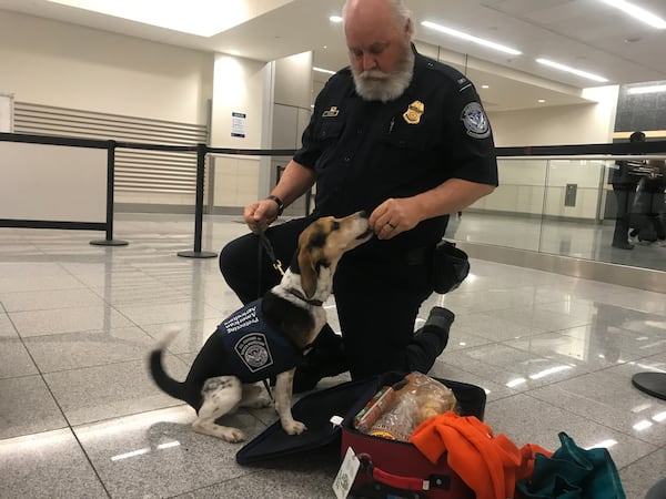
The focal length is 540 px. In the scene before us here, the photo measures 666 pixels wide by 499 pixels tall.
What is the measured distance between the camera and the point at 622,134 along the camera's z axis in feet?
55.2

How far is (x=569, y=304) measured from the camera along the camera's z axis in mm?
4285

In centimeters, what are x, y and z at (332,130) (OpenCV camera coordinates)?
(0, -47, 213)

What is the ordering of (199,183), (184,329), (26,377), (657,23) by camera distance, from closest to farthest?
(26,377) < (184,329) < (199,183) < (657,23)

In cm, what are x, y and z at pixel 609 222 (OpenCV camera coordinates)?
(328, -32, 641)

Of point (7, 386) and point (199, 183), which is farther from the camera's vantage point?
point (199, 183)

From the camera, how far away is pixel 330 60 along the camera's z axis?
506 inches

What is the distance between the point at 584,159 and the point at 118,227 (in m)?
6.28

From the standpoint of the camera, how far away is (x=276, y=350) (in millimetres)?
1700

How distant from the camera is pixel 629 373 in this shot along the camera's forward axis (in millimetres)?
2662

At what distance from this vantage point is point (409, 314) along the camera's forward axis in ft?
6.92

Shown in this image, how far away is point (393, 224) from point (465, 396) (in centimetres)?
65

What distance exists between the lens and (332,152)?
210 cm

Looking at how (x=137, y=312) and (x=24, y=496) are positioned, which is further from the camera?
(x=137, y=312)

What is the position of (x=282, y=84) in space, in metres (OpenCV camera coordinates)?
(-1.10, -3.60, 11.79)

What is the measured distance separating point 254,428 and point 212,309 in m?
1.65

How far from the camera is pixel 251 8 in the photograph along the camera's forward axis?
29.0 ft

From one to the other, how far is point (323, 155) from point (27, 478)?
1.45 m

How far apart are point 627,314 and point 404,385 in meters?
2.98

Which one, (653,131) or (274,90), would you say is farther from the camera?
(653,131)

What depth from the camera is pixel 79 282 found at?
13.1 feet

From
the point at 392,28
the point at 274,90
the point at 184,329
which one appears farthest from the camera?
the point at 274,90

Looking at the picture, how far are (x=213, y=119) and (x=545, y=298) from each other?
27.9 feet
